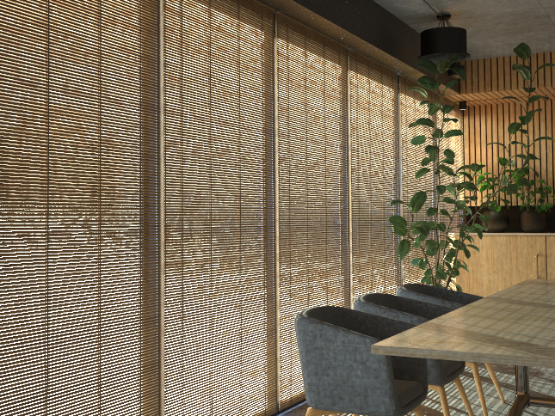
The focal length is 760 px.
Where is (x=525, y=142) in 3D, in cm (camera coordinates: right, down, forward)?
(341, -91, 1050)

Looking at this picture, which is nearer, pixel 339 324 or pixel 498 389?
pixel 339 324

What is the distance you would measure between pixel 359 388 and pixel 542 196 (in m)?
6.92

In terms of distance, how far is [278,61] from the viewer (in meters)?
5.83

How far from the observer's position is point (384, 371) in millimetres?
4039

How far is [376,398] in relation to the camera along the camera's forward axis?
13.4 ft

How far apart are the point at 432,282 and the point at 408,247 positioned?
71 centimetres

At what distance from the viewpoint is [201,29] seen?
16.0 feet

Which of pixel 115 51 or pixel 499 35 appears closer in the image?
pixel 115 51

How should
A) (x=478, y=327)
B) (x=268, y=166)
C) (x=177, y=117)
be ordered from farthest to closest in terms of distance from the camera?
(x=268, y=166)
(x=177, y=117)
(x=478, y=327)

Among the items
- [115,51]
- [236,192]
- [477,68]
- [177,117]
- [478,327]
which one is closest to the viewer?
[478,327]

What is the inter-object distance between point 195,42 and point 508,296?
107 inches

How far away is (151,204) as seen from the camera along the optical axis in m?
4.49

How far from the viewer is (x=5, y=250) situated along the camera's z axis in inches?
135

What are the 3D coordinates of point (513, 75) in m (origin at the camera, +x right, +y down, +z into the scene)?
(2.94, -1.66, 9.48)

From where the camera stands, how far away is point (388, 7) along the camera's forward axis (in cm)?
726

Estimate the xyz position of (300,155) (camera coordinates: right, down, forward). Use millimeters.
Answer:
(188, -429, 6166)

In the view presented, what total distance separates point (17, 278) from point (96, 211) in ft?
2.03

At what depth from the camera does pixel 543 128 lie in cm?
1040

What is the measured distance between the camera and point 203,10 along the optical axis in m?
4.91

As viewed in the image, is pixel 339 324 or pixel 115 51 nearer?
pixel 115 51

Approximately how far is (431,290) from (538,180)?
478 cm

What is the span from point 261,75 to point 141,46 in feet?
4.61
